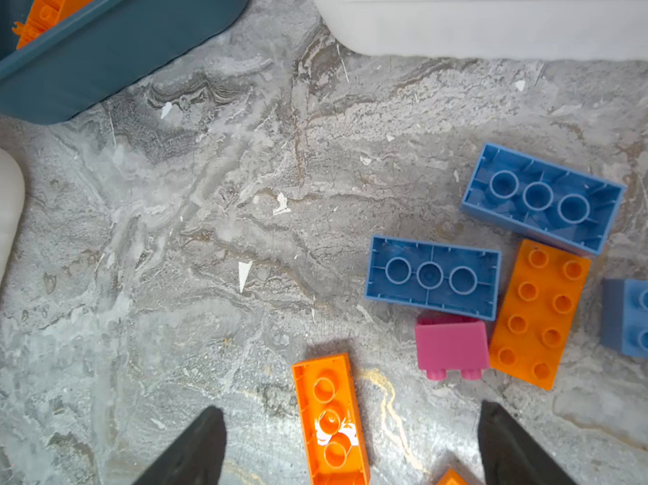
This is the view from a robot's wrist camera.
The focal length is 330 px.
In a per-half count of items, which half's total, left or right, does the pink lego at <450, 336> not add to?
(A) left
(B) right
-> A
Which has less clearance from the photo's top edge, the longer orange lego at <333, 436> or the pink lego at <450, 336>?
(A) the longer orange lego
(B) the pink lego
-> B
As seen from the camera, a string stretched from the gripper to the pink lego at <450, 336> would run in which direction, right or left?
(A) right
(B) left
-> A
